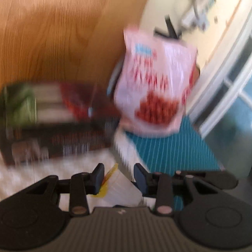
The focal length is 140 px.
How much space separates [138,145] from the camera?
12.29 inches

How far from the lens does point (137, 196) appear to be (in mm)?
221

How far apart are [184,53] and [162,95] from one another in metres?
0.12

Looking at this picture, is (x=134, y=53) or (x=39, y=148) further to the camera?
(x=134, y=53)

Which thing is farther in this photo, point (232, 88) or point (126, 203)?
point (232, 88)

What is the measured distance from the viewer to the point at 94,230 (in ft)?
0.14

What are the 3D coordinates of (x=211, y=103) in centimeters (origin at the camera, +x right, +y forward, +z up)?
(37.8, 55.9, 10.2)

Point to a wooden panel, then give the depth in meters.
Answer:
(40, 39), 0.201 meters

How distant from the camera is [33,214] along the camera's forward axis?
46mm

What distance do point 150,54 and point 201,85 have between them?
0.40 meters

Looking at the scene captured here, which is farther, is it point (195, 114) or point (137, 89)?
point (195, 114)

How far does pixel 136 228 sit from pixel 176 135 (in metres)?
0.38

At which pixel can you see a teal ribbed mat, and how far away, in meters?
(172, 151), 0.345 meters

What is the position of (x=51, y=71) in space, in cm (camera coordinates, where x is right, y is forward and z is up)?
(-16.0, 27.0, 12.2)

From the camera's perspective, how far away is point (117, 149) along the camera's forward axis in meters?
0.28

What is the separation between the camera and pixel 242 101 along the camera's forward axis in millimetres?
423

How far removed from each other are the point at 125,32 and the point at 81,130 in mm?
216

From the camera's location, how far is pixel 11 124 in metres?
0.13

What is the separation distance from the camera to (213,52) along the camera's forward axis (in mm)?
476

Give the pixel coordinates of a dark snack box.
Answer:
(50, 120)

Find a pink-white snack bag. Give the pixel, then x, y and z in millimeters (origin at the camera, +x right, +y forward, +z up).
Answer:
[156, 87], at (65, 294, 82)

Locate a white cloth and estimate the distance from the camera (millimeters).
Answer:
[21,174], 164 millimeters
